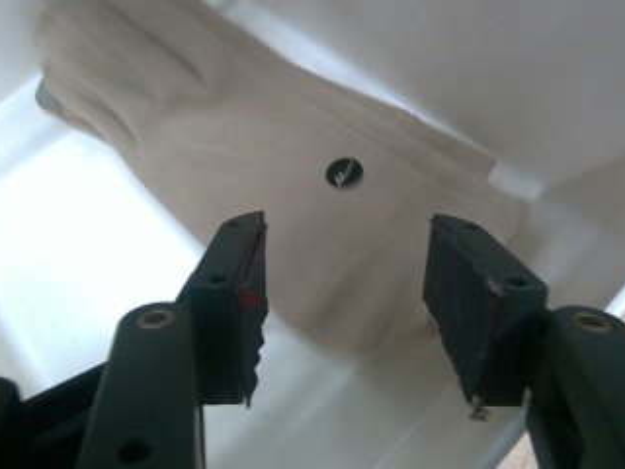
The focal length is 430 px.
Question: For this photo, is the spot at x=129, y=235 or the spot at x=469, y=387 closer to the camera?
Answer: spot at x=469, y=387

Question: Camera distance of the beige folded garment at x=286, y=196 (m)? Just the number.
Answer: 0.182

Question: What is the depth value of the small dark round logo at x=344, y=174 (m)? Just the number.
Answer: 0.183

Question: In this photo, does the spot at x=461, y=280 lie less than 0.05 m from the point the shot was taken from? Answer yes or no.
Answer: No.

Question: From the camera, how far is the spot at x=241, y=182 (m)? Just the number.
Answer: 0.188

Question: How far is the small dark round logo at x=344, y=174 located from the spot at x=129, y=235 (m)? Just the number.
Answer: 0.103

Question: How far does the camera sit from the spot at x=272, y=213 (m)? Just the number.
Answer: 0.181

